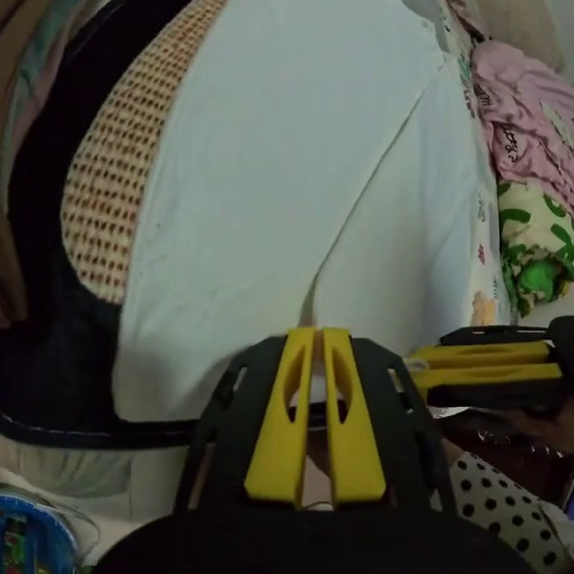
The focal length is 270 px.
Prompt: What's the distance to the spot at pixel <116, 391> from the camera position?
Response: About 16.6 centimetres.

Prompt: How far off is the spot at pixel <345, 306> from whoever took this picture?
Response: About 29.8 centimetres.

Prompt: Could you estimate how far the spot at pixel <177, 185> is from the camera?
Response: About 19.5 centimetres.

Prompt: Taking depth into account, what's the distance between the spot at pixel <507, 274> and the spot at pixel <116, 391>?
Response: About 139.5 centimetres.

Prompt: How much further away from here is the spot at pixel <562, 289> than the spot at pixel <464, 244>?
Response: About 49.8 centimetres.

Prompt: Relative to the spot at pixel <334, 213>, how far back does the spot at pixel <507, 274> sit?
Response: About 70.1 centimetres.

